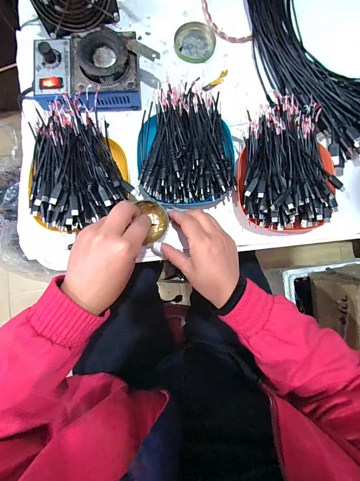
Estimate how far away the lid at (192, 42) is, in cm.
40.9
